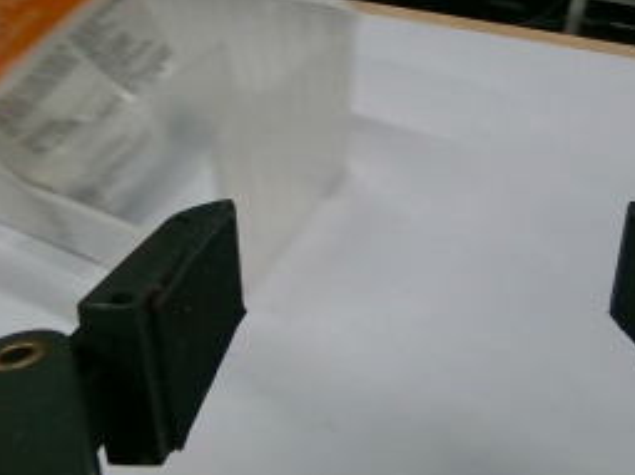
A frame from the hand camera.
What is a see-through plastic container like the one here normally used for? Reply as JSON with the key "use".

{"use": "holding or storing things"}

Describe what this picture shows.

A dark gripper with its jaws open is over a white surface, next to a clear, see-through container with printed text and an orange patch.

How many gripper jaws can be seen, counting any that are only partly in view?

Two jaws

Which is the far one, the point seen at (13, 43) or pixel (551, 110)?

pixel (551, 110)

Depth-wise, pixel (556, 346) or pixel (100, 381): which comes first?

pixel (100, 381)

Say how far pixel (242, 471) is from the point seen at (13, 43). Report lengths in millimetres.

205

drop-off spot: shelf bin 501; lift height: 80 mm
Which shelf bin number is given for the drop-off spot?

Bin 501

